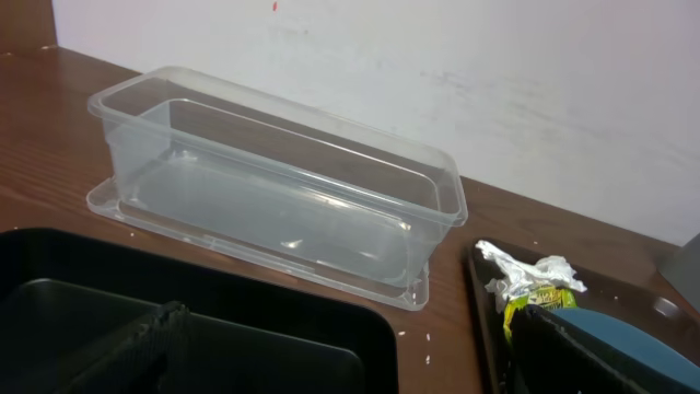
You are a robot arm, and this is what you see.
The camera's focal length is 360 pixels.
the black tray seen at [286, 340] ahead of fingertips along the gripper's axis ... 0.120 m
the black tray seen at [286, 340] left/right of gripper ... left
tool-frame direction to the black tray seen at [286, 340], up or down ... down
